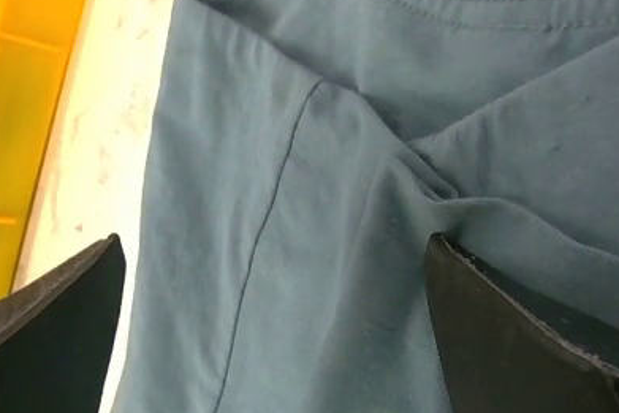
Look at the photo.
- State the distance between the gripper fingertips and the cloth located at [561, 98].
(A) 2.0cm
(B) 7.4cm
(C) 3.8cm
(D) 14.3cm
- B
- Advance the TCP 20cm along its approach direction: would it remain short of the yellow tray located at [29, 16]?
(A) No
(B) Yes
- B
- Is it a move to the right to line the TCP up with the yellow tray?
(A) No
(B) Yes
- A
